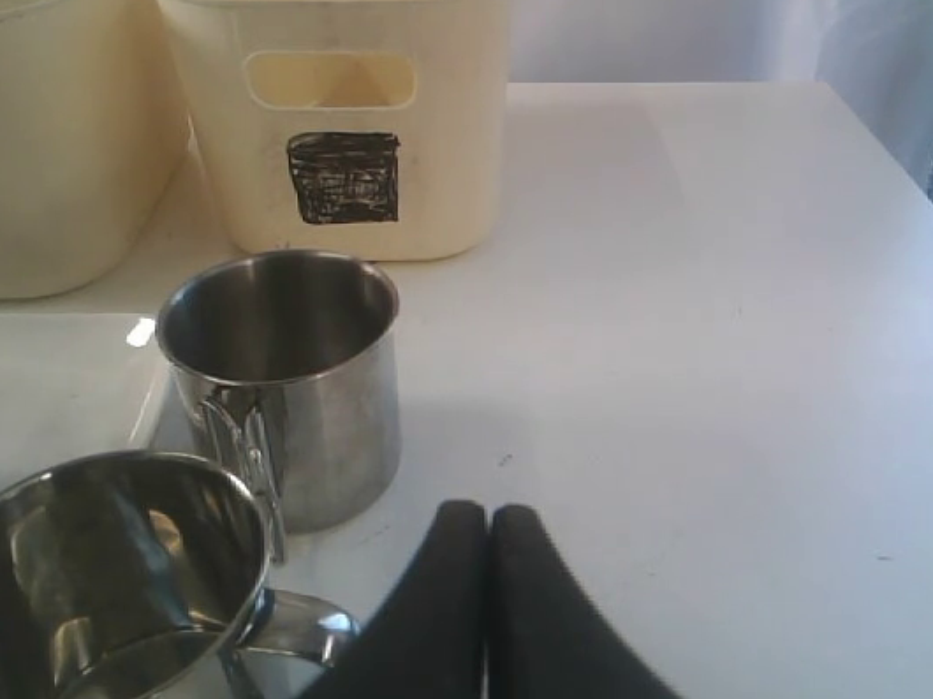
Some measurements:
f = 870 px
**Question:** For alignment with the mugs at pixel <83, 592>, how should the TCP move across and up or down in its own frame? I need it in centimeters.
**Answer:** Aligning the claw with the mugs at pixel <83, 592> in the end effector's frame takes 13.2 centimeters left and 11.1 centimeters down.

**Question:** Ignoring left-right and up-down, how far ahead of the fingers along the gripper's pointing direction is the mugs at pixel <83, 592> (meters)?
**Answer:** Counting only the direction the gripper points, the mugs at pixel <83, 592> is ahead of the jaw tips by 0.142 meters.

